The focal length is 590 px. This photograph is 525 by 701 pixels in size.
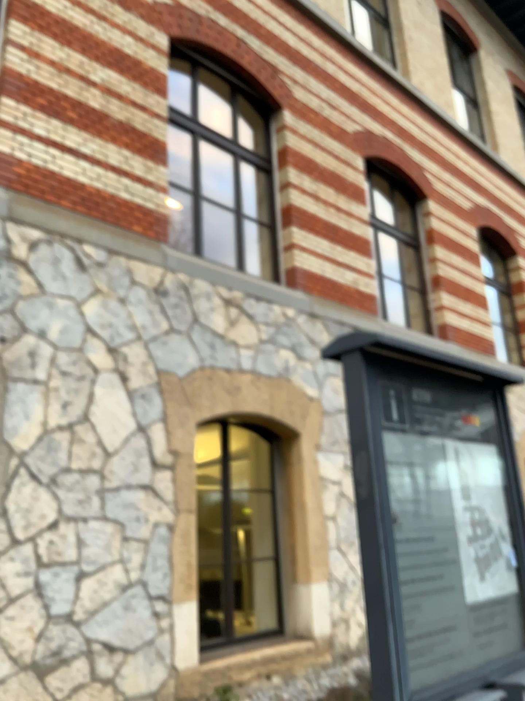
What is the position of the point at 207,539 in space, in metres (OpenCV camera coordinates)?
(-0.44, 1.60, 4.84)

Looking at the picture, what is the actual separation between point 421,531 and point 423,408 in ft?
1.52

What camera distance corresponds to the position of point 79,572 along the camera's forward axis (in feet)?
13.0

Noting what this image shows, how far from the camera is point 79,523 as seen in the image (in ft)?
13.3

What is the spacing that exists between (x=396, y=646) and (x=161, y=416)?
3.20 metres

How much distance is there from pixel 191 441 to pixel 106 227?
6.14 ft

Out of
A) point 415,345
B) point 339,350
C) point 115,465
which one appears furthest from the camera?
point 115,465

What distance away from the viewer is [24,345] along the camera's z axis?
4.06m

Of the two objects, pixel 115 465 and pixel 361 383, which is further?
pixel 115 465

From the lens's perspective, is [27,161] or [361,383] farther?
[27,161]

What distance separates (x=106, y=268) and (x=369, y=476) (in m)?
3.35

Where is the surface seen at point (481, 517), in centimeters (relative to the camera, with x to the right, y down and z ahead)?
(87, 69, 234)

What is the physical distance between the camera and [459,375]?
2449 millimetres

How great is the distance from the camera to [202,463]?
4902 mm

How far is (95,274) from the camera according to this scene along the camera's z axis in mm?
4609

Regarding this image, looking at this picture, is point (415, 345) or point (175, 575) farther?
point (175, 575)

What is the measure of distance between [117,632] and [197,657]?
0.75 metres

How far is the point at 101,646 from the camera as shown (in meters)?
3.95

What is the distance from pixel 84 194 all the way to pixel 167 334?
1321mm

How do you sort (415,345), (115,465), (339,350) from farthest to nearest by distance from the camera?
(115,465) → (415,345) → (339,350)

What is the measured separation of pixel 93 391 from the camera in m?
4.34

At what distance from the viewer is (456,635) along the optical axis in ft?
6.66

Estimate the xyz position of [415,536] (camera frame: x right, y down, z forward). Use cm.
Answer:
(52, 65, 200)
